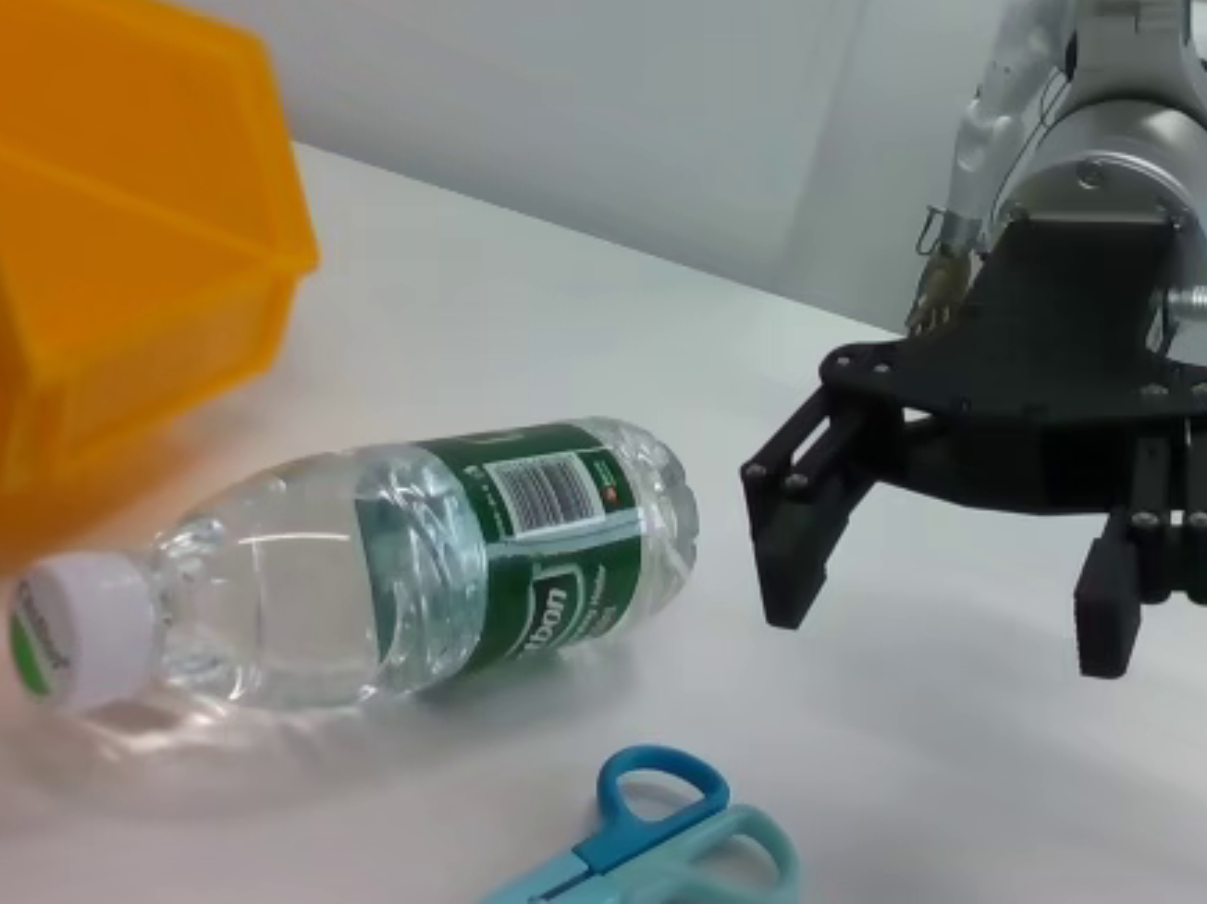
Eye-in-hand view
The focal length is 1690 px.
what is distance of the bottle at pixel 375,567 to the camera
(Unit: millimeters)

385 millimeters

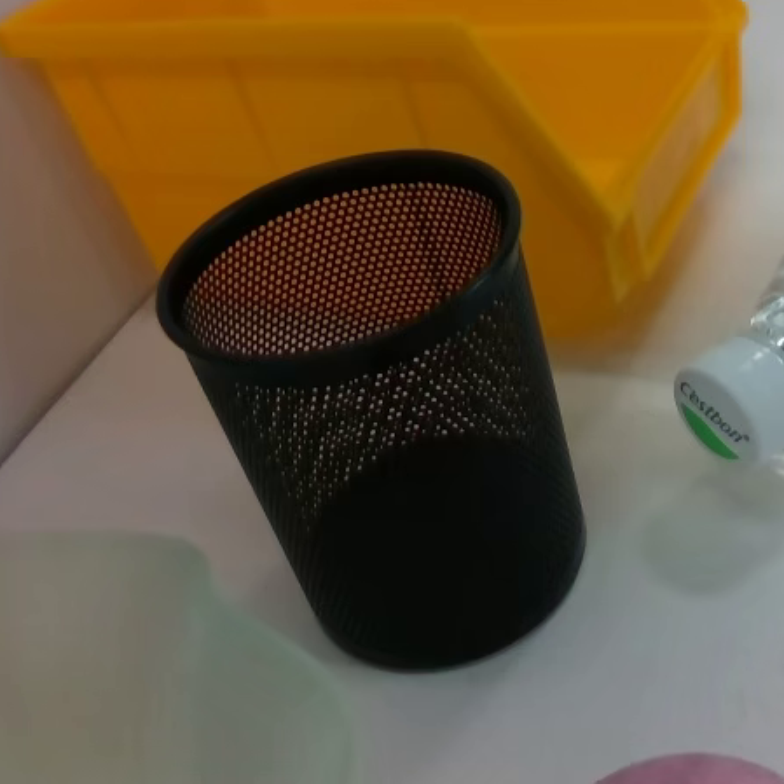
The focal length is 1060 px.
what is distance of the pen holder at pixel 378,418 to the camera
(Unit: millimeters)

219 millimeters

